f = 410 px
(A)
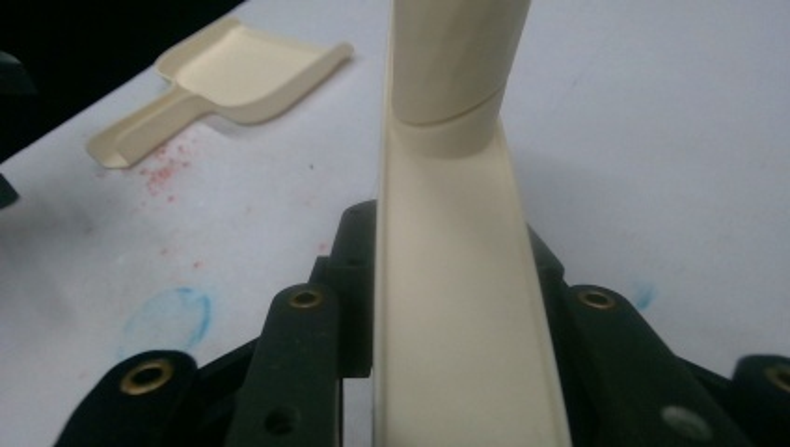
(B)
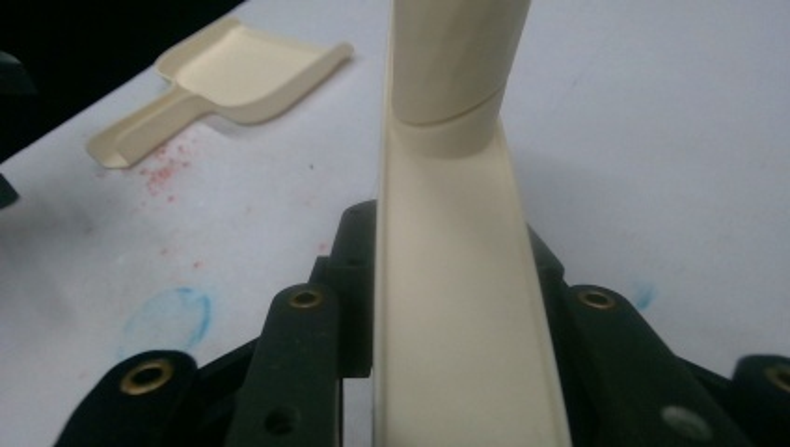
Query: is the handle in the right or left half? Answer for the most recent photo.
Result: left
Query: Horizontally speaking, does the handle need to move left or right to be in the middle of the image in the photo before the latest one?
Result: right
